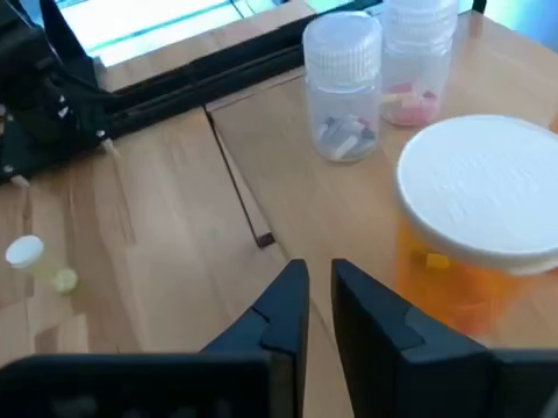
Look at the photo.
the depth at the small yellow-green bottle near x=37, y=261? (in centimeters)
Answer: approx. 30.1 centimeters
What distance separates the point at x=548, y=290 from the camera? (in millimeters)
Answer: approx. 132 millimeters
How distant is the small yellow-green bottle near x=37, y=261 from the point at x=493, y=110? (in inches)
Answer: approx. 13.1 inches
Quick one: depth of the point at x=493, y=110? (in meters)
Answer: approx. 0.187 meters
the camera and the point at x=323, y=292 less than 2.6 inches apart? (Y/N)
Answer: N
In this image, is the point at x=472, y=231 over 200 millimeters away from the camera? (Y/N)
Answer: N
